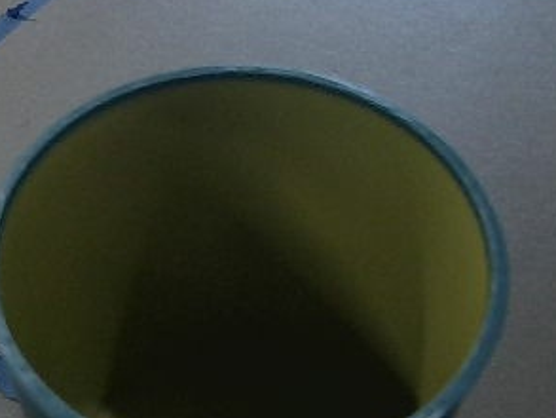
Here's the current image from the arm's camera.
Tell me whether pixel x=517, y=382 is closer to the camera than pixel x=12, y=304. No
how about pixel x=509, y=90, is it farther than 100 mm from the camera Yes
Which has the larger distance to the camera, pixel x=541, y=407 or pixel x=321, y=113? pixel x=541, y=407
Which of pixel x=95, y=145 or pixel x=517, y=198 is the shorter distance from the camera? pixel x=95, y=145
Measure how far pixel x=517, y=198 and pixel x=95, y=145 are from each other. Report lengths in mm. 166
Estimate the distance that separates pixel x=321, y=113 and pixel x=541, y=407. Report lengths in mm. 115
